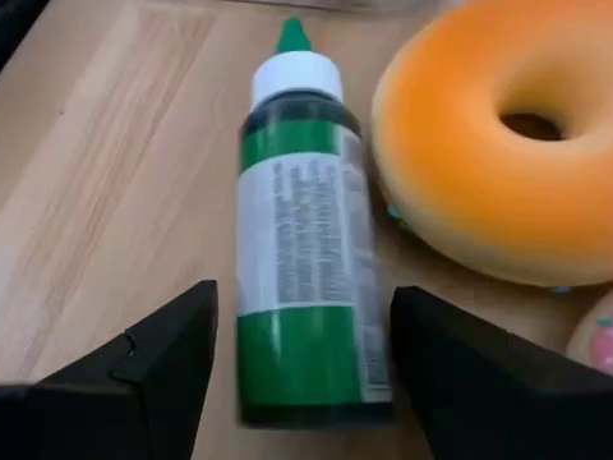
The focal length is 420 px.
the point at <591, 346> depth value ... 8.8 centimeters
depth at the point at <437, 84> ... 11.0 centimeters
real distance the point at <242, 348> to the point at <350, 268> ... 3.0 centimeters
the point at <350, 268> camera depth ... 9.0 centimeters
greater camera distance (the point at <482, 37>, the point at <87, 371>) ... the point at <482, 37>
direct distance the point at <87, 371>–the point at <437, 84> ... 10.2 centimeters
the point at <454, 353> range from camera ... 7.7 centimeters
depth at the point at <242, 348> ... 9.3 centimeters
